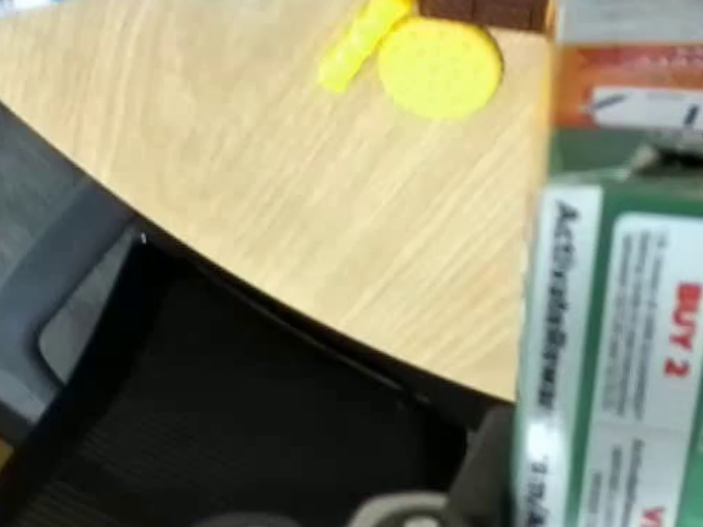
Prompt: The round yellow cookie @ x=440, y=55: how wide? Answer in mm. Roughly is fine.
Response: 47 mm.

